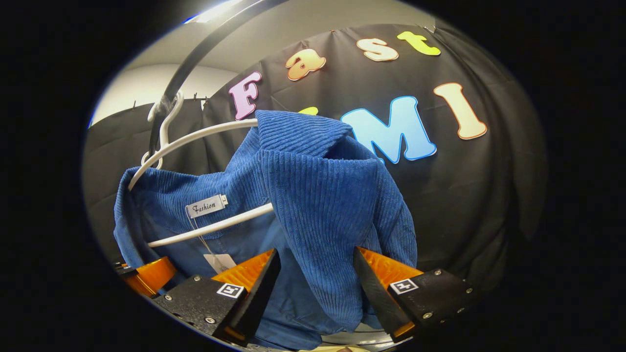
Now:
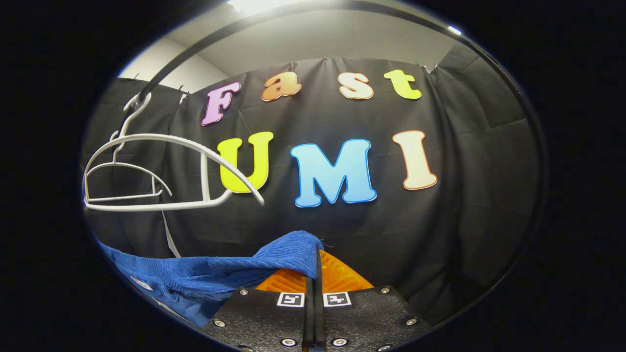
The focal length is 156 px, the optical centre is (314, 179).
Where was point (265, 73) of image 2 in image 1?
[280, 57]
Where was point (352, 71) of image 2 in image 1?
[366, 37]
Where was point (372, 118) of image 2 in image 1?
[408, 76]
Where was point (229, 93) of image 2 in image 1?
[251, 83]
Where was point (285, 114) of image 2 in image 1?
[321, 87]
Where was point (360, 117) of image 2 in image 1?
[396, 76]
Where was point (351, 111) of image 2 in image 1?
[385, 73]
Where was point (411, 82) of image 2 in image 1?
[424, 41]
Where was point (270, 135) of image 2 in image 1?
[314, 109]
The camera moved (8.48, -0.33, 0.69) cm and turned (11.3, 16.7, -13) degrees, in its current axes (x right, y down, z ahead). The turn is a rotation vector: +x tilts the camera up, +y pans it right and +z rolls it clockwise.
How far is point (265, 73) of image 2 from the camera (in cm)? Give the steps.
In image 1: (280, 57)
Lens distortion: too large to triangulate
Estimated depth ≈ 74.3 cm
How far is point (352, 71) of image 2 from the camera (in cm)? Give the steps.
In image 1: (366, 37)
Lens distortion: too large to triangulate
Estimated depth ≈ 70.7 cm
